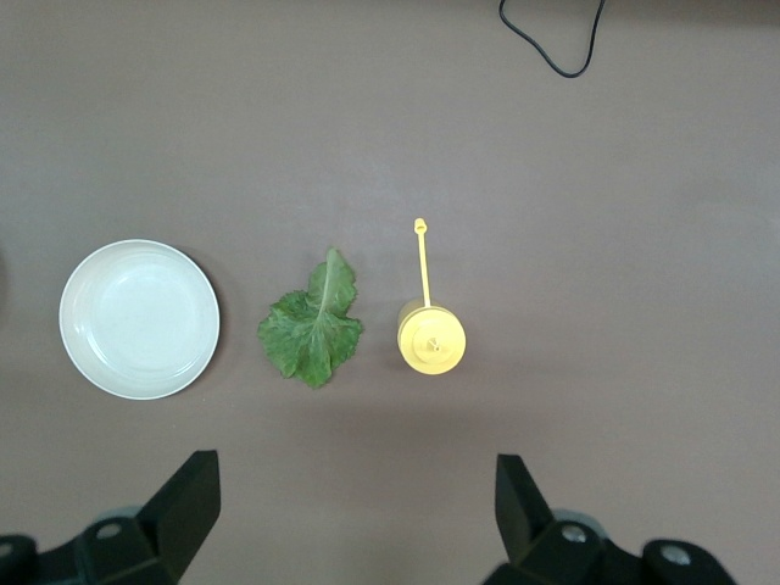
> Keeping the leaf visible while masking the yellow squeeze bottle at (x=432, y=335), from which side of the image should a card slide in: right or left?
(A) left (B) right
(B)
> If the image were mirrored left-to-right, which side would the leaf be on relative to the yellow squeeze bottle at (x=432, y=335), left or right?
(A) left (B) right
(B)
